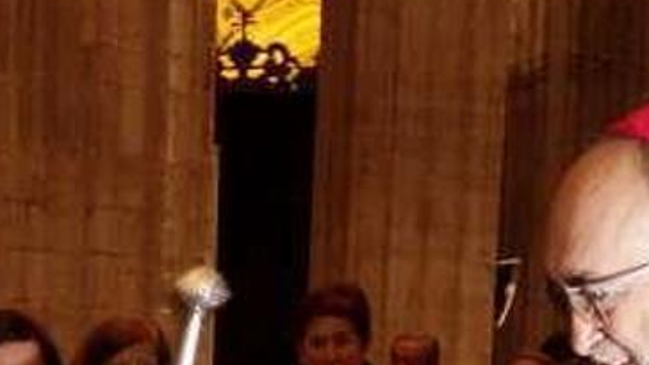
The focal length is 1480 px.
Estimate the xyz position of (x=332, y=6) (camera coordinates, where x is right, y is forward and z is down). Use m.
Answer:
(0.07, 12.96, -1.55)

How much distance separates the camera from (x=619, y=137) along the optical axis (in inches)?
77.7

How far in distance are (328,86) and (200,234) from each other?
8.75ft

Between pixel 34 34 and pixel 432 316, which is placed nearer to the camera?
pixel 34 34

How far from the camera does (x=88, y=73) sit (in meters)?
9.08

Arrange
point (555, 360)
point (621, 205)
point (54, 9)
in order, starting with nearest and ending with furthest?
point (621, 205) < point (555, 360) < point (54, 9)

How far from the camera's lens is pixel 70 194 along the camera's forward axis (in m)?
9.09

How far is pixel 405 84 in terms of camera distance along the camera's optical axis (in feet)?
40.0

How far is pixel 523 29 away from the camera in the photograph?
21.4 meters

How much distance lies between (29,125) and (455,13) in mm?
4501

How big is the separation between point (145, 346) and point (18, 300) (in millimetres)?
4555

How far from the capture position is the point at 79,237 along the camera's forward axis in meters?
9.10

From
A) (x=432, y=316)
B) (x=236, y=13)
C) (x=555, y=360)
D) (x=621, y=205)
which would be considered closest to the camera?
(x=621, y=205)

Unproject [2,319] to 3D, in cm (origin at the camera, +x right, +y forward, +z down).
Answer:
(-85, 389, 36)

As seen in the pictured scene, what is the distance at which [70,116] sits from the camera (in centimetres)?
907

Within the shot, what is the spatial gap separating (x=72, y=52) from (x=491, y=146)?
4.51 m

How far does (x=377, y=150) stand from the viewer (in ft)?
40.3

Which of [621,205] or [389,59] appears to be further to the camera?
[389,59]

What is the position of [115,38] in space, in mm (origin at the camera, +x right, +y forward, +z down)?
(-1314, 9189, -905)

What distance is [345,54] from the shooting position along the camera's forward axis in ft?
42.0

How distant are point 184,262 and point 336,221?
2739mm

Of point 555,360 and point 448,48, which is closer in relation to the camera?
point 555,360

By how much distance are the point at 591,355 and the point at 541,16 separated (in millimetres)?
18873
